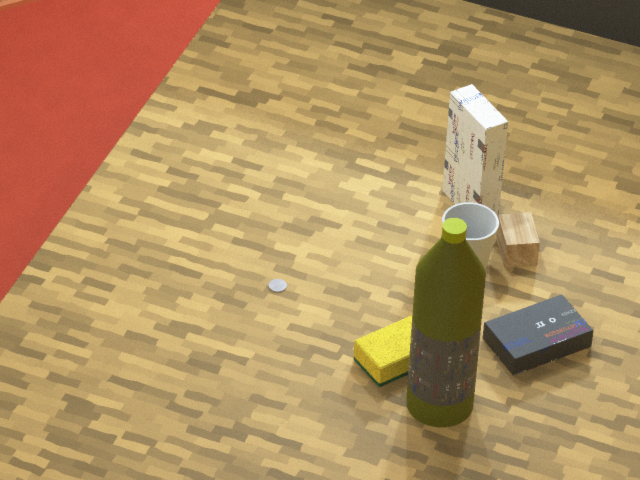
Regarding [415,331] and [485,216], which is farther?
[485,216]

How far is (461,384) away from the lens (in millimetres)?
3421

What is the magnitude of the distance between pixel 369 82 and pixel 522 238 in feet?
1.442

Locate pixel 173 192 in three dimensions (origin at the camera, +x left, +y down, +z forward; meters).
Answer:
(0.208, -0.067, 3.793)

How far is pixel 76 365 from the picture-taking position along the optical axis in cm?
353.0

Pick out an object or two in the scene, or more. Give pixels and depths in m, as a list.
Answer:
- sponge (385, 352): 3.513 m
- block (517, 240): 3.675 m

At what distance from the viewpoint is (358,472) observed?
340.2 cm

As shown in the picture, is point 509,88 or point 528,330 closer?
point 528,330

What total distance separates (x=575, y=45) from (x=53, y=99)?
54.90 inches

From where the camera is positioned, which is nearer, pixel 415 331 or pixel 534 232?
pixel 415 331

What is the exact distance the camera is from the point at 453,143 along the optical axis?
3732 millimetres

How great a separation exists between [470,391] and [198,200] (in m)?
0.555

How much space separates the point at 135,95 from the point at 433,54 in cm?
122.6

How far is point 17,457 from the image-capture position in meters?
3.404

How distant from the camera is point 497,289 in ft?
12.017

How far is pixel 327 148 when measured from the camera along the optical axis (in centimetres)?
387.4

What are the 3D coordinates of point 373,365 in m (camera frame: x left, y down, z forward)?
(-0.070, 0.164, 3.505)

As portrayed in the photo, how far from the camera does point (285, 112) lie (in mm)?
3932
